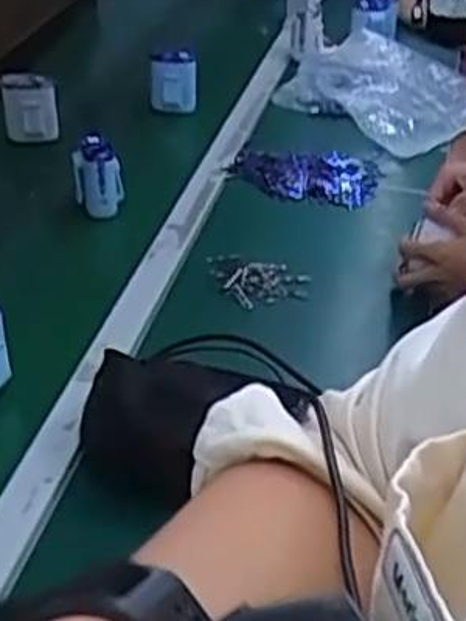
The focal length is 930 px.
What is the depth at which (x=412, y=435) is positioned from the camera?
0.960 feet

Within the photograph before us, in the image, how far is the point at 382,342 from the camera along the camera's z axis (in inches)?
42.72

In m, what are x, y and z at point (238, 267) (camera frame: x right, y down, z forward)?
(0.007, -0.048, 1.117)

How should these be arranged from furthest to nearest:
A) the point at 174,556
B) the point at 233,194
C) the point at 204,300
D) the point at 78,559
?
the point at 233,194 > the point at 204,300 > the point at 78,559 > the point at 174,556

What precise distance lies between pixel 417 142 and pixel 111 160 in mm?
513

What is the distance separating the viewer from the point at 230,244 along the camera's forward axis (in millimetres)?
1153

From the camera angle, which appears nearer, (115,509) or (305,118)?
(115,509)

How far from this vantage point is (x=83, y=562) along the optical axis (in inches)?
29.68

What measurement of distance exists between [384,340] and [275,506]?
0.797 meters

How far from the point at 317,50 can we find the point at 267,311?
69.4cm

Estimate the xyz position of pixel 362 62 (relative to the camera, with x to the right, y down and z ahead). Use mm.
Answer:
(216, -402, 1593)

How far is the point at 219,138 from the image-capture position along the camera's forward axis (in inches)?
55.53

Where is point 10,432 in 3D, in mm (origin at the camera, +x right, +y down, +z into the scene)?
(-221, 122, 938)

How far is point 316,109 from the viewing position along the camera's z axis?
150.5 centimetres

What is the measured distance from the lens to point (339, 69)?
1567 millimetres

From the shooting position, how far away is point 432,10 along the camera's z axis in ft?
2.962

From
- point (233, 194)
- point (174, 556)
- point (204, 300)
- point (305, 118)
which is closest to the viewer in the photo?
point (174, 556)

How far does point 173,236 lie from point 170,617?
972 mm

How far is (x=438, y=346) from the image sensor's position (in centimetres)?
29.2

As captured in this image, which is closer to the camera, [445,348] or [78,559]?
[445,348]

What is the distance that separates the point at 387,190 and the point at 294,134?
0.185 metres

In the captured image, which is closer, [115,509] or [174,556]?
[174,556]

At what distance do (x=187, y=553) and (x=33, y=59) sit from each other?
160.5cm
